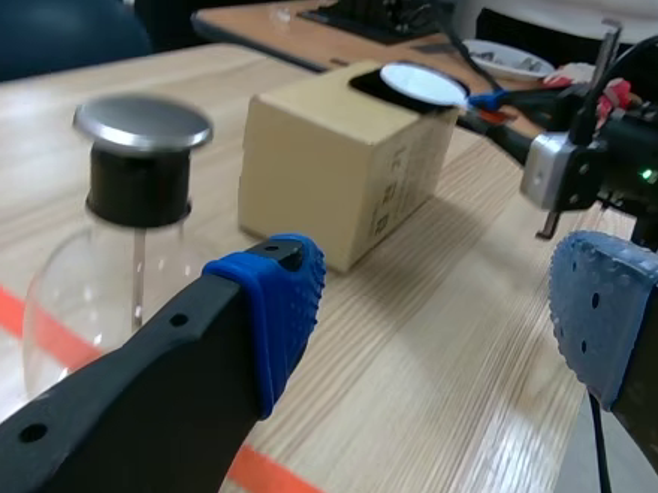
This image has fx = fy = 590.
camera depth of the surface at x=414, y=75: 46.0cm
further back: the surface at x=382, y=76 or the surface at x=99, y=480: the surface at x=382, y=76
the surface at x=71, y=174 distance from viewpoint: 47.4cm
greater camera distance (the surface at x=389, y=260, the surface at x=582, y=69): the surface at x=582, y=69
